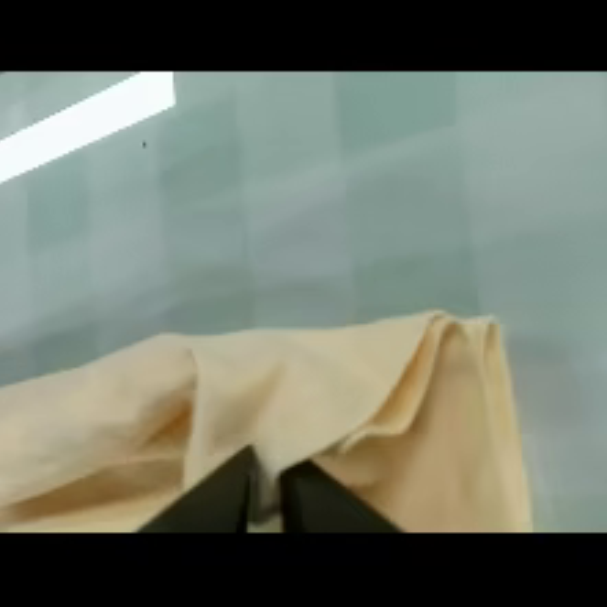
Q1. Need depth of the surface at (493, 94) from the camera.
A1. 0.194 m

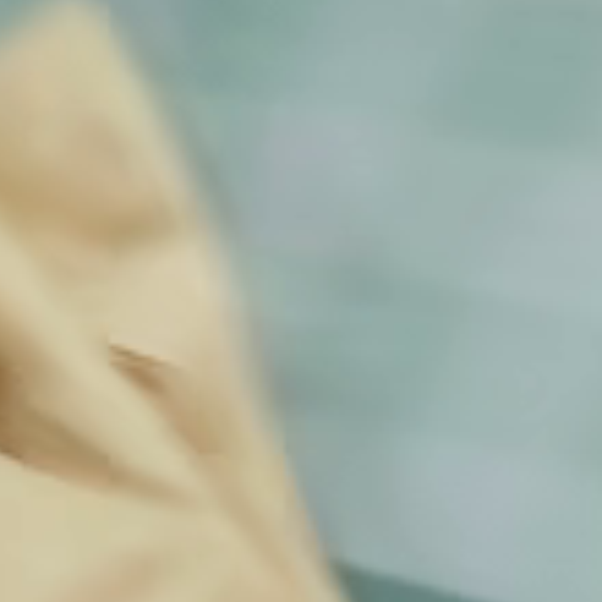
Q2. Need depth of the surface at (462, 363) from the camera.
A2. 0.328 m

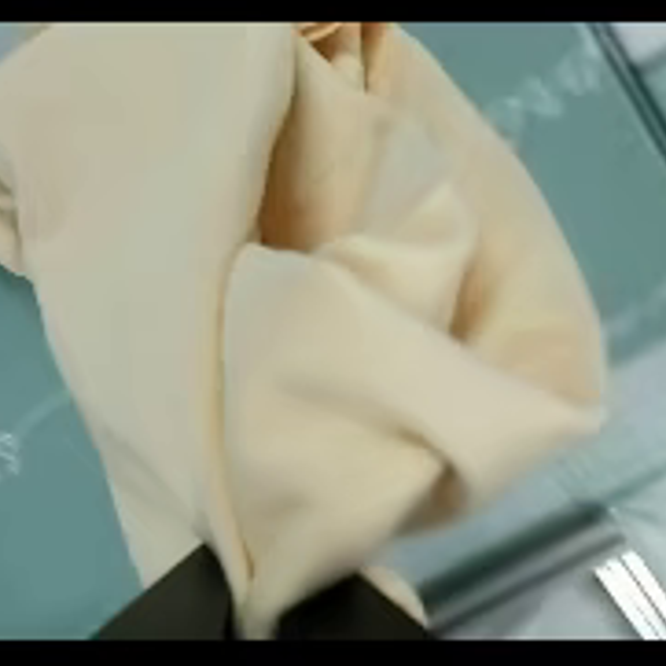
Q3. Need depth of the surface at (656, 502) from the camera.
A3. 0.408 m

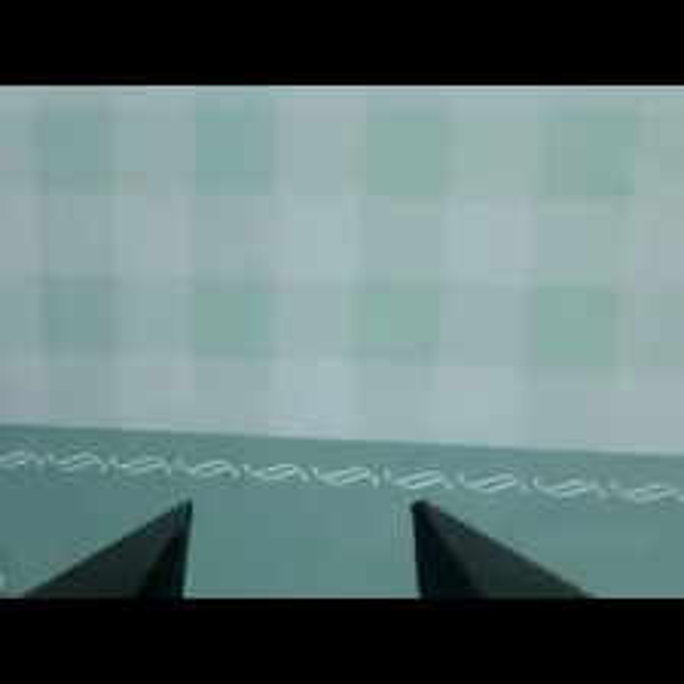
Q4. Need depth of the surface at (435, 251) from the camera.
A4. 0.338 m

